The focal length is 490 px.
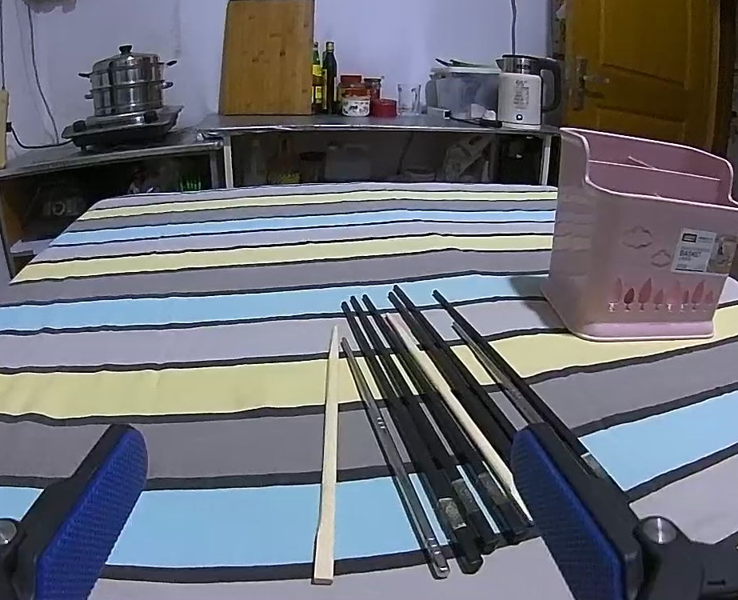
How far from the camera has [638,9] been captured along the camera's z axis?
1.410 metres

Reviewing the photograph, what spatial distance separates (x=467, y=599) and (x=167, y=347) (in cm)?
24.7

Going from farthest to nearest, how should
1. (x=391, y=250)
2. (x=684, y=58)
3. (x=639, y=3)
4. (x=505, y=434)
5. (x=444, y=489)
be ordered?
(x=684, y=58)
(x=639, y=3)
(x=391, y=250)
(x=505, y=434)
(x=444, y=489)

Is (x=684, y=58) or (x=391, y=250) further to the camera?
(x=684, y=58)

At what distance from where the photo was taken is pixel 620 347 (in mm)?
330

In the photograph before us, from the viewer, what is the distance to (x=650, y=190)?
1.097 feet

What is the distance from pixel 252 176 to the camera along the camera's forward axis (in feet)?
5.296

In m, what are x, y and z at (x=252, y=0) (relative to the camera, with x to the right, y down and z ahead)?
(-0.397, -1.063, 1.475)

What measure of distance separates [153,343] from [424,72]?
1712mm

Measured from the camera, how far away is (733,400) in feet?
0.877

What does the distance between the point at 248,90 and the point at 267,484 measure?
164.4 centimetres

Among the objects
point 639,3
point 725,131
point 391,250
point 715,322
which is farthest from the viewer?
point 725,131

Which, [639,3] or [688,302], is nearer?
[688,302]

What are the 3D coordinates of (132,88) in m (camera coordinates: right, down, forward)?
(-0.705, -0.640, 1.260)

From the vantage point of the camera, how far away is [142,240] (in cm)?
50.2

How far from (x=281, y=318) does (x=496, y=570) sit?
239mm

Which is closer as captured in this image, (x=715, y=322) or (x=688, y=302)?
(x=688, y=302)

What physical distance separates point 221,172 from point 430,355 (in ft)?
3.808

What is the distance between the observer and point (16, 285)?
15.33 inches

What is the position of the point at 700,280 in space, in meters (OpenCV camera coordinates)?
(0.262, -0.014, 0.323)

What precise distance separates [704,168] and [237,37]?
161.5 centimetres

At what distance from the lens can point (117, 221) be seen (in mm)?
571

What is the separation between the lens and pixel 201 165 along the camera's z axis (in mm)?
1325
